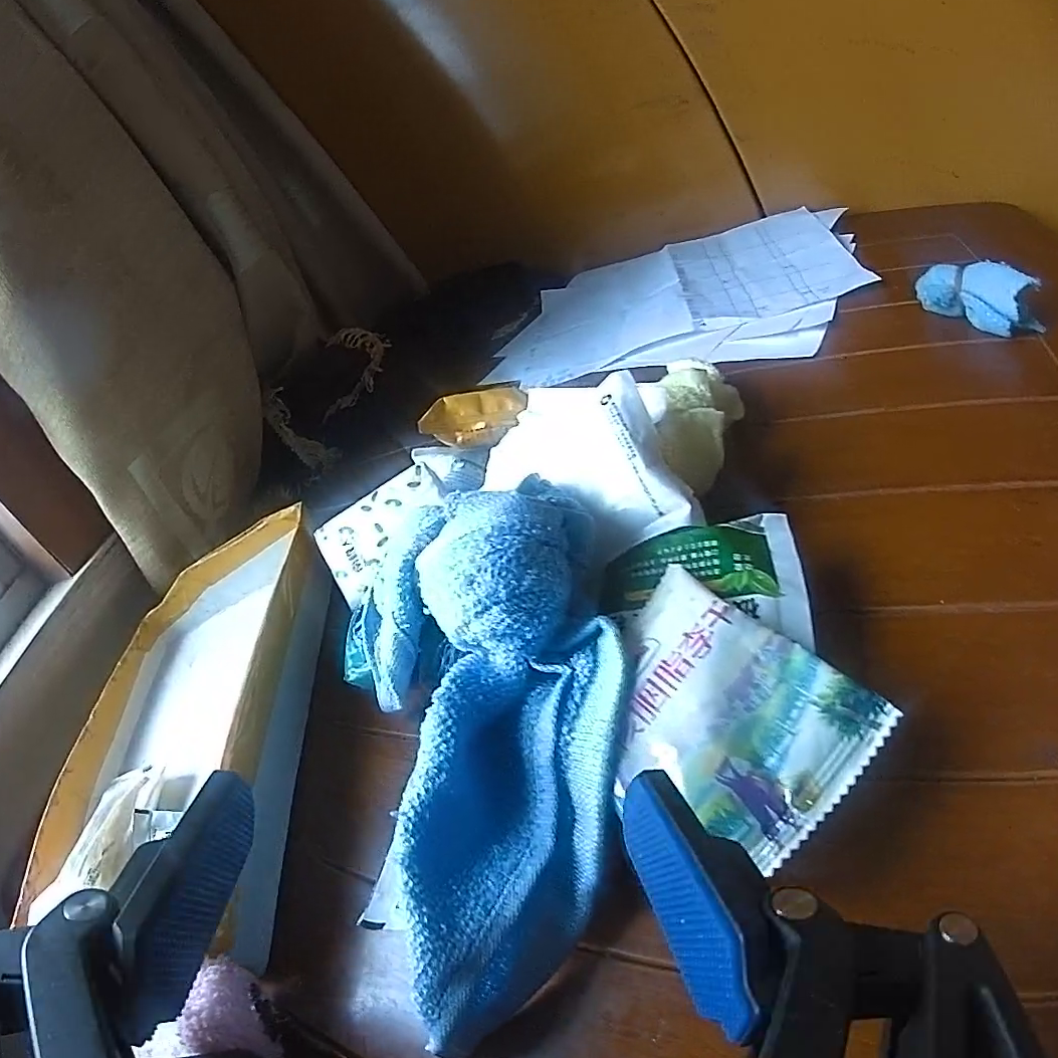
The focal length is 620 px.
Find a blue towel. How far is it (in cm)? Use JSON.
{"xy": [501, 837], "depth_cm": 16.7}
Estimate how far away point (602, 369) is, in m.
0.406
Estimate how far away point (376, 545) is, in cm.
32.0
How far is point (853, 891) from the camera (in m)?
0.127
